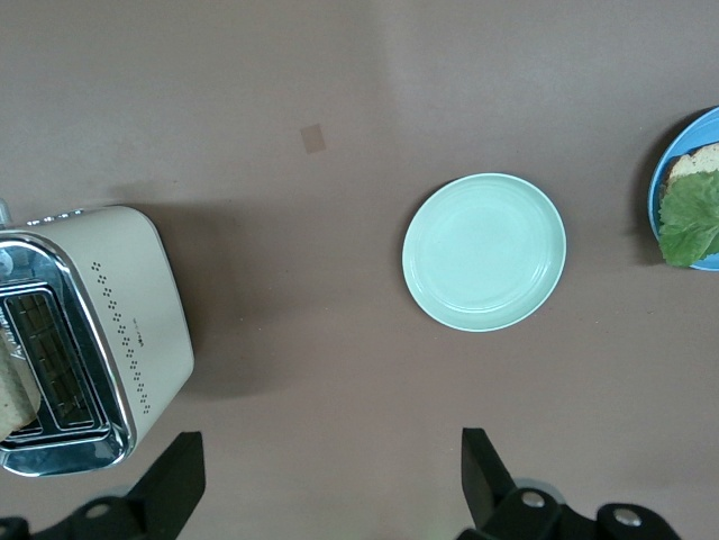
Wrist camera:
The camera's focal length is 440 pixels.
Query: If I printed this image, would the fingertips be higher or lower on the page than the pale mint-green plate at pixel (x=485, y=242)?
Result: Lower.
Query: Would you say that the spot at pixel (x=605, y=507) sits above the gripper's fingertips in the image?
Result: No.
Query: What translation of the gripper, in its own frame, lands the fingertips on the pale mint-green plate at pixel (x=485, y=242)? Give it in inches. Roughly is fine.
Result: right 6, then up 3, then forward 15
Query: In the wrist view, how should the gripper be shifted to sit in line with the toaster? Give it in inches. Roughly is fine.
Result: left 9, then up 0
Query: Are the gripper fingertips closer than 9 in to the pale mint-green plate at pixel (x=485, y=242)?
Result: No.
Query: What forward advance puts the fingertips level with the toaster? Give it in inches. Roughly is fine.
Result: 9
